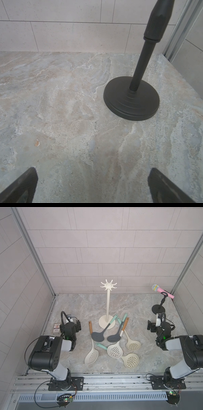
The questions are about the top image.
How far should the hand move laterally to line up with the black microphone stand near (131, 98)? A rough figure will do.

That's 0.08 m to the right.

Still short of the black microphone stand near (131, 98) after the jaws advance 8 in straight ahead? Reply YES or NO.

NO

